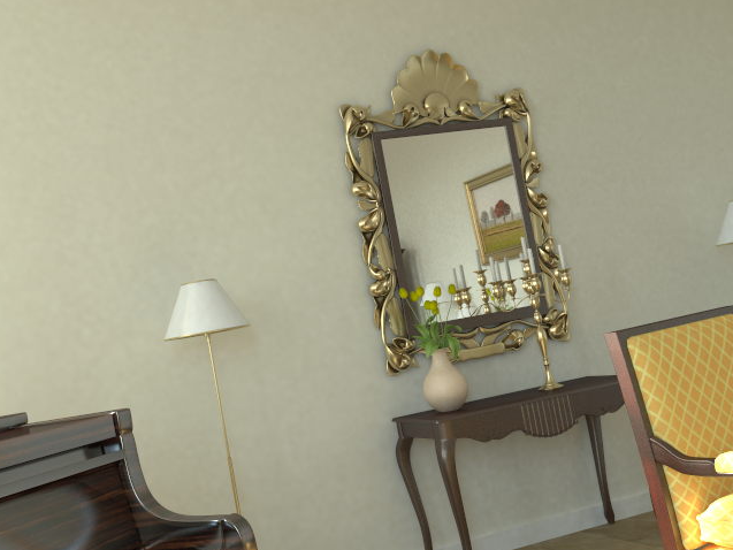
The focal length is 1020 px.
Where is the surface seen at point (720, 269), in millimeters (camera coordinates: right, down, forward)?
(2002, -29, 5925)

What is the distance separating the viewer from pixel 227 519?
2.02 metres

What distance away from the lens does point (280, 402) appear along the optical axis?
4.80 metres

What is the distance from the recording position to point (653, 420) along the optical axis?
3098 mm

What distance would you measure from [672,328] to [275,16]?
8.75ft

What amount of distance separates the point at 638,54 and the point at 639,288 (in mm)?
1327

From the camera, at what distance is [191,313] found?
167 inches

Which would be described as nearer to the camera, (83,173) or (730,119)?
(83,173)

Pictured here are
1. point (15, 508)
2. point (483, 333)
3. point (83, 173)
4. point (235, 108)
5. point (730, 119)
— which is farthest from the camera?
point (730, 119)

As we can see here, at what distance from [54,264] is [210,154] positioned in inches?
35.3

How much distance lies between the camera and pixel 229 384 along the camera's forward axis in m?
4.72

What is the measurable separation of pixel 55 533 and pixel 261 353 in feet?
9.61

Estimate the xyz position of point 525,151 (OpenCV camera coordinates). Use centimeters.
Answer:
(83, -65, 546)

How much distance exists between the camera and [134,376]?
4546mm

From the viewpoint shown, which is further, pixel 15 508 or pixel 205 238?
pixel 205 238

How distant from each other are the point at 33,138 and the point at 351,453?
209 cm

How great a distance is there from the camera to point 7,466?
1787 millimetres

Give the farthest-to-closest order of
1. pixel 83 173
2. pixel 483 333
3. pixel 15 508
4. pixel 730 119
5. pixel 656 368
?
pixel 730 119 > pixel 483 333 > pixel 83 173 > pixel 656 368 > pixel 15 508

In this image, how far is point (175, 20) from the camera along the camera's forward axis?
4.82m

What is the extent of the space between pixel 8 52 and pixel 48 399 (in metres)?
1.57

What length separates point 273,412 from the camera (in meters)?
4.78

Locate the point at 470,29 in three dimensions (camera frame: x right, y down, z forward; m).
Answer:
(0.54, -1.30, 5.46)

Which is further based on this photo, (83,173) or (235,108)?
(235,108)
